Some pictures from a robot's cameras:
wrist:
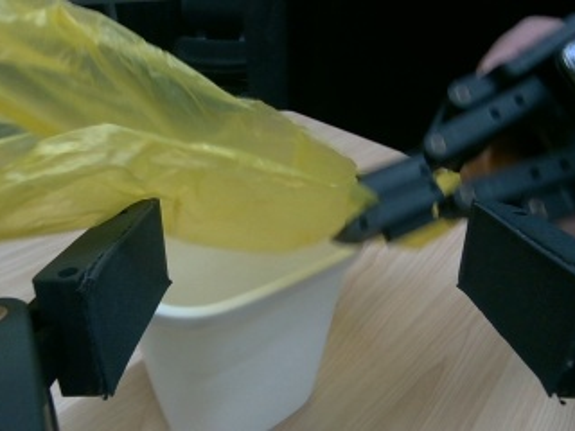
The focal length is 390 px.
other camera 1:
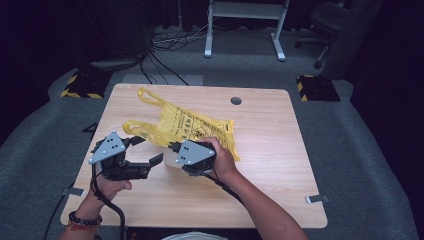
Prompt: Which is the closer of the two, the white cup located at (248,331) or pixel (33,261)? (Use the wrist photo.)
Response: the white cup located at (248,331)

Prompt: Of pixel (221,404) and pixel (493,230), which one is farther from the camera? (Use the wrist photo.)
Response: pixel (221,404)

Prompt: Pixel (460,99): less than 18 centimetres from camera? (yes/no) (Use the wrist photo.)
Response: yes

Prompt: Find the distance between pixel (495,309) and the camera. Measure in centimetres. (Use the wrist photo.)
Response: 8.7 centimetres

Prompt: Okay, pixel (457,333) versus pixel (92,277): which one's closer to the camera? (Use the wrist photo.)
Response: pixel (92,277)

